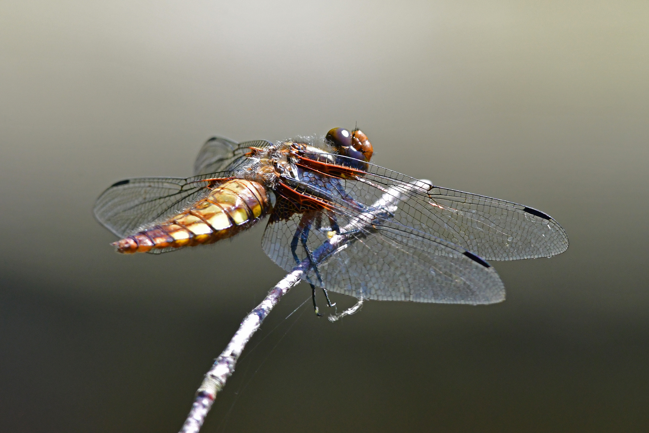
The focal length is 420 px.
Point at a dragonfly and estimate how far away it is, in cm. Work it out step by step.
Pixel: (327, 208)
Edge pixels: (107, 189), (561, 250)
Size in the image = √((561 − 107)² + (250 − 189)²) = 458 px
True size ≈ 5.8 cm
Depth = focal length × true size ÷ size in the image = 420 × 5.8 ÷ 458 = 5.3 cm
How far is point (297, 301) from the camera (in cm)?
6.3
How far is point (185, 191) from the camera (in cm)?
6.1
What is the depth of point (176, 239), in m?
0.046
